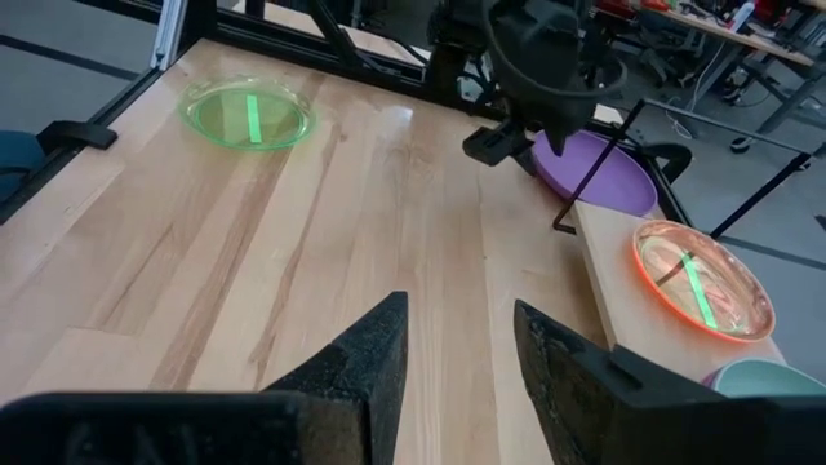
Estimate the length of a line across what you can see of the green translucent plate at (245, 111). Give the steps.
True size ≈ 15.5 cm
Edge pixels: (178, 108), (312, 117)
Apparent size = √((312 − 178)² + (117 − 108)²) = 134 px
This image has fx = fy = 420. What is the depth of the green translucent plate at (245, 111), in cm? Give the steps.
Depth = focal length × true size ÷ apparent size = 420 × 15.5 ÷ 134 = 48.6 cm
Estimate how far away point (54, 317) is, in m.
0.296
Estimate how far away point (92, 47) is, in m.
1.925
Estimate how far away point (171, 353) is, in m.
0.301
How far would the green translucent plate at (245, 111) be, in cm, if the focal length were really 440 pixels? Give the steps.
Depth = focal length × true size ÷ apparent size = 440 × 15.5 ÷ 134 = 50.9 cm
